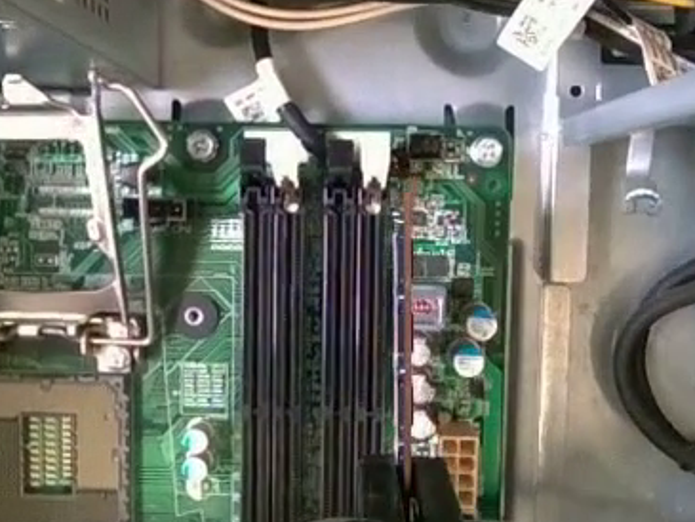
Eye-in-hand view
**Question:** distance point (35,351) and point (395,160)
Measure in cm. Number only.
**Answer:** 10.4

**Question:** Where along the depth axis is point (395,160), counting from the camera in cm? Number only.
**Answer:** 18.6

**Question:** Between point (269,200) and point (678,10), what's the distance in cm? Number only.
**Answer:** 10.5

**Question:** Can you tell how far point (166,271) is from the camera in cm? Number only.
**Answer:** 19.2

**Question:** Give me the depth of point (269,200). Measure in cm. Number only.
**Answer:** 18.2

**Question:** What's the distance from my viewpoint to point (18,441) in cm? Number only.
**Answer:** 19.4

